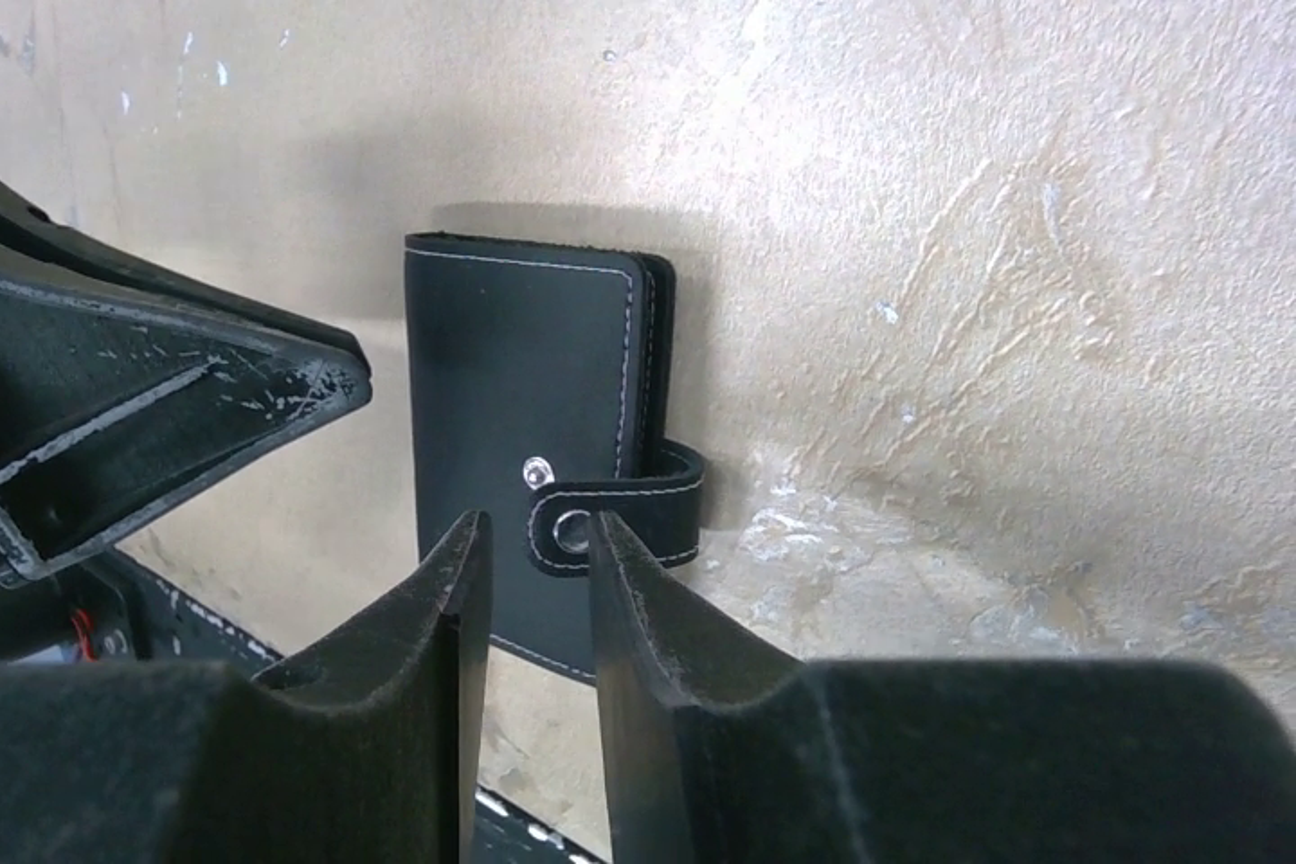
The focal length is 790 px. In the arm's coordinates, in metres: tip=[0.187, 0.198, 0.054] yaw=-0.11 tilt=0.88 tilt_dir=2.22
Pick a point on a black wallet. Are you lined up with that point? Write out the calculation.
Black wallet: pixel (540, 319)
Spot straight below the gripper: (566, 512)
Gap right in the picture ≈ -0.022 m
Gap up in the picture ≈ 0.034 m
Picture right, in the arm's axes = (cos(yaw), sin(yaw)) = (cos(-0.11), sin(-0.11)) = (0.994, -0.110)
Picture up, in the arm's axes = (-sin(yaw), cos(yaw)) = (0.110, 0.994)
Move = gap right * picture right + gap up * picture up = -0.022 * (0.994, -0.110) + 0.034 * (0.110, 0.994) = (-0.018, 0.036) m
Target = tip + move = (0.187, 0.198) + (-0.018, 0.036) = (0.169, 0.234) m
Length of the move = sqrt((-0.018)^2 + 0.036^2) = 0.040 m
Lined up (within 0.02 m)? 0.040 >= 0.02, so no
